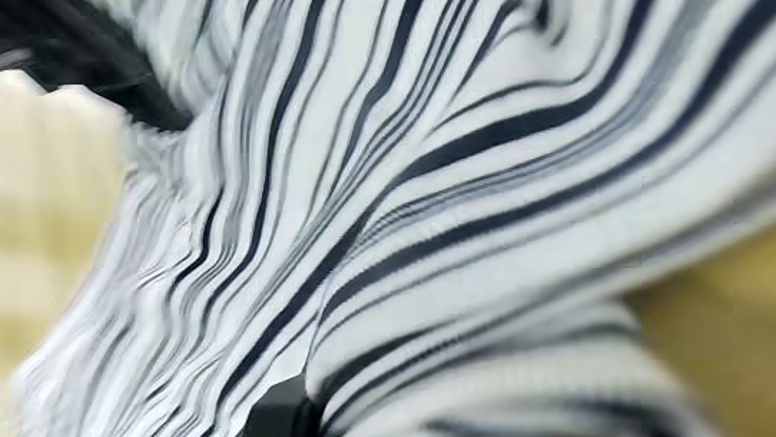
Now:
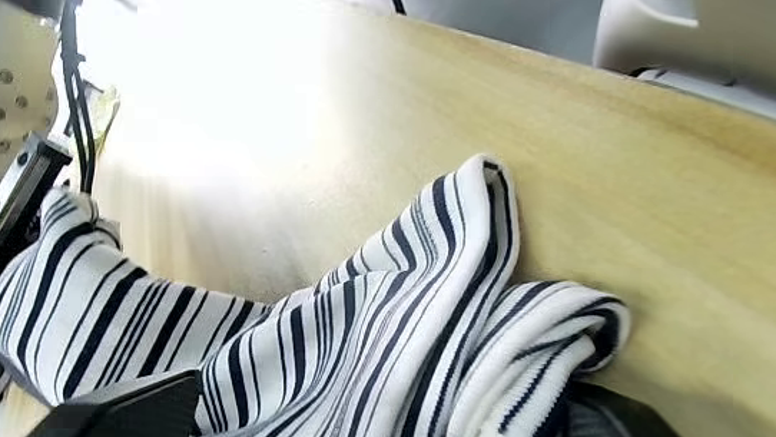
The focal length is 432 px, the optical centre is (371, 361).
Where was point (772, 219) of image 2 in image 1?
out of view
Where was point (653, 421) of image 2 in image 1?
on the gripper
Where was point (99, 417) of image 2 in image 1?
on the gripper
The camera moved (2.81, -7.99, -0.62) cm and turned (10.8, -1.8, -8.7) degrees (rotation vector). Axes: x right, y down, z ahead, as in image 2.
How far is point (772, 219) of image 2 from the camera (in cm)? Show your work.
Match in image 1: out of view, so can't triangulate
Estimated depth ≈ 7.1 cm
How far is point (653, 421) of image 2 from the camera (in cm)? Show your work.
Match in image 1: it moves with the camera, so can't triangulate
Estimated depth ≈ 6.7 cm
